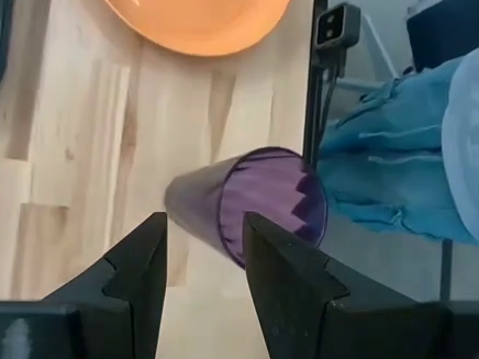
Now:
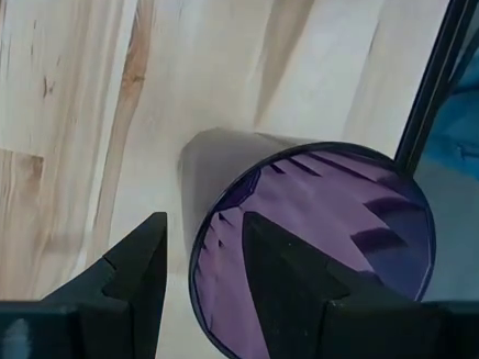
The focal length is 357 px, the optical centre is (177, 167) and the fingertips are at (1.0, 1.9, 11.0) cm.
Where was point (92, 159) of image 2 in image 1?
[104, 206]
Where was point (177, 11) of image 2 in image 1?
[153, 98]
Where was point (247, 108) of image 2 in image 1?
[204, 157]
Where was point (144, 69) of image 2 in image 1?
[135, 137]
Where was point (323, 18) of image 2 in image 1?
[241, 98]
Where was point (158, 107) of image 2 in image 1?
[147, 162]
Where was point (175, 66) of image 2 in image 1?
[155, 134]
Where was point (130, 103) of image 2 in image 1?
[127, 161]
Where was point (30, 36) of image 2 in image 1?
[56, 122]
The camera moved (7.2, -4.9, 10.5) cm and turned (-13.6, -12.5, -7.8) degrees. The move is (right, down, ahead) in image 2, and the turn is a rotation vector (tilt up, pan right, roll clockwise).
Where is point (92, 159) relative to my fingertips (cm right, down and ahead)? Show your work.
In image 1: (104, 206)
Lens distortion: small
With the camera's turn undone = (104, 206) rotated by (13.6, 12.5, 7.8) degrees = (184, 116)
Parallax in x = 184 - 92 = 92 px
Pixels from centre = 184 - 177 = 7 px
Depth = (focal length × move right - pixels from centre × move ahead) / parallax = (357 × 7.2 - 7 × 10.5) / 92 = (2570.4 - 73.5) / 92 = 2496.9 / 92 = 27.1 cm
Right of the camera = (x - centre x) × depth / focal length = (92 - 177) × 27.1 / 357 = -6.5 cm
Down from the camera = (y - centre y) × depth / focal length = (159 - 167) × 27.1 / 357 = -0.6 cm
Offset = (right, down, depth) - fingertips = (-6.5, -0.6, 27.1) - (1.0, 1.9, 11.0) = (-7.5, -2.5, 16.1) cm
Between the fingers? no
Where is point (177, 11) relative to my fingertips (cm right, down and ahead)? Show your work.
In image 1: (153, 98)
Lens distortion: small
With the camera's turn undone = (153, 98) rotated by (13.6, 12.5, 7.8) degrees = (249, 5)
Parallax in x = 249 - 177 = 72 px
Pixels from centre = 249 - 177 = 72 px
Depth = (focal length × move right - pixels from centre × move ahead) / parallax = (357 × 7.2 - 72 × 10.5) / 72 = (2570.4 - 756) / 72 = 1814.4 / 72 = 25.2 cm
Right of the camera = (x - centre x) × depth / focal length = (177 - 177) × 25.2 / 357 = 0.0 cm
Down from the camera = (y - centre y) × depth / focal length = (11 - 167) × 25.2 / 357 = -11.0 cm
Offset = (right, down, depth) - fingertips = (0.0, -11.0, 25.2) - (1.0, 1.9, 11.0) = (-1.0, -12.9, 14.2) cm
Between the fingers? no
